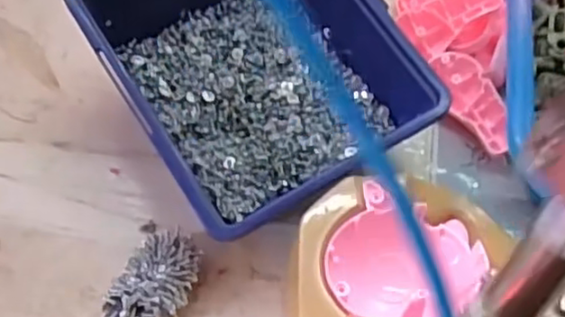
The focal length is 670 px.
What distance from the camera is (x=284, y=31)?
15.59 inches

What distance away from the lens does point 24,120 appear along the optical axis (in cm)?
39.1

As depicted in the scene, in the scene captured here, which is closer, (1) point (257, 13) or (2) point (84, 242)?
(2) point (84, 242)

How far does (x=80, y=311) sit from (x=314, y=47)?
19.7cm

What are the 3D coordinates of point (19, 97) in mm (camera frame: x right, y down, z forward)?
(-159, -37, 397)

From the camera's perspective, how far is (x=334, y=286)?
298 millimetres

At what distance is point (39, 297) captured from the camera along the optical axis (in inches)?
13.40

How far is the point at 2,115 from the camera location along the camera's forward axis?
39.1cm

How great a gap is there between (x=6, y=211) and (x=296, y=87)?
0.177 meters

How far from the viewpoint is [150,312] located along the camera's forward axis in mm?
323

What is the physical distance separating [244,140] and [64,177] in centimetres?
10.4

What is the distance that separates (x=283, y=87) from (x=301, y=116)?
2.0 cm

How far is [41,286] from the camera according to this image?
1.126 feet

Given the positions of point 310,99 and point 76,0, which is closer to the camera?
point 76,0

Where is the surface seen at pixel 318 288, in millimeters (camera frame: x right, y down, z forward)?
(16, 58, 297)

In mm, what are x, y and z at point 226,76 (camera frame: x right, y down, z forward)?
(-32, -48, 385)

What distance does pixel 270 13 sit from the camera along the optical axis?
0.398 meters

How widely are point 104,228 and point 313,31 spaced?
0.165m

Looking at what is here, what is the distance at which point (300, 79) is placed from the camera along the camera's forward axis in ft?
1.278

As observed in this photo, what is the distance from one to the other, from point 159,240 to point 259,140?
83 mm

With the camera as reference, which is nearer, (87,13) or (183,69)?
(87,13)
